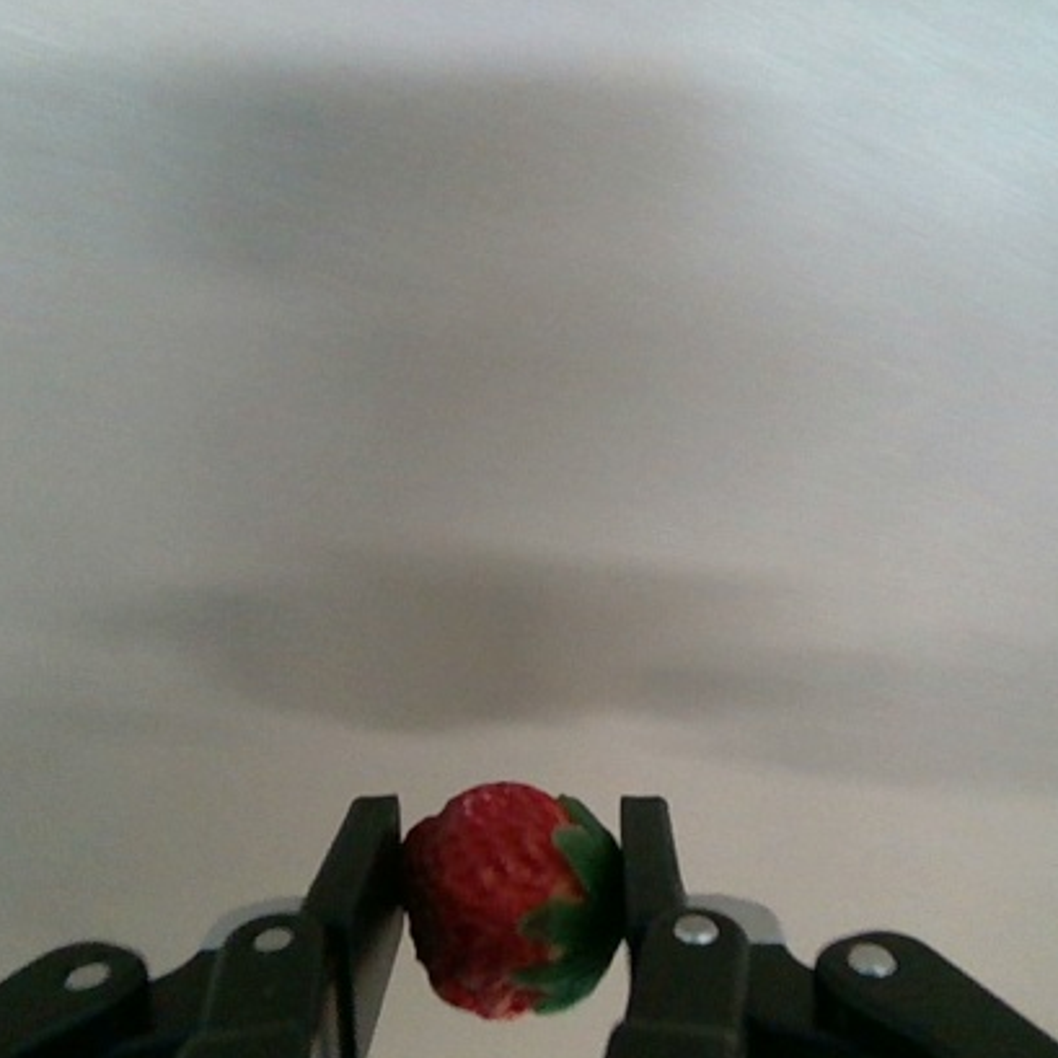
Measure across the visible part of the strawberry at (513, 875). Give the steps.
Physical span: about 3.0 cm
Edge pixels: (513, 782), (513, 1017)
Span in the image = 1017 - 782 = 235 px
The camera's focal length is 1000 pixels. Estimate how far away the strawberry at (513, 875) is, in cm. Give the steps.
Depth = focal length * physical span / span in the image = 1000 * 3.0 / 235 = 12.8 cm
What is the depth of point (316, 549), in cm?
21.2
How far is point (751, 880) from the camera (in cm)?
23.1
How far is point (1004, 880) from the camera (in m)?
0.23
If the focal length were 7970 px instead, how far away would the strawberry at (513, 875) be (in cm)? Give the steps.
Depth = focal length * physical span / span in the image = 7970 * 3.0 / 235 = 101.7 cm
